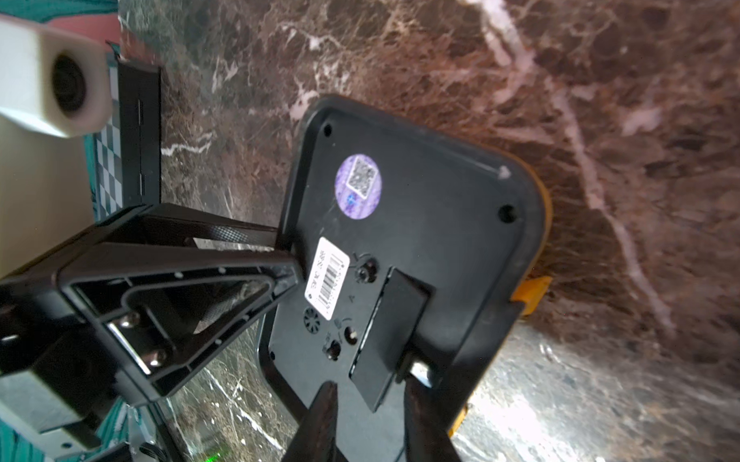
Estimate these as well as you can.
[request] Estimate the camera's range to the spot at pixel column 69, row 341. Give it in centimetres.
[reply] 9.6 cm.
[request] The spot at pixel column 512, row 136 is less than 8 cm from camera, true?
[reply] No.
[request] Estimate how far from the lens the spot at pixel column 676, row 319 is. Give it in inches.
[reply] 3.3 in.
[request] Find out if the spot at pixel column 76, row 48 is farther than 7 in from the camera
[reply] No.
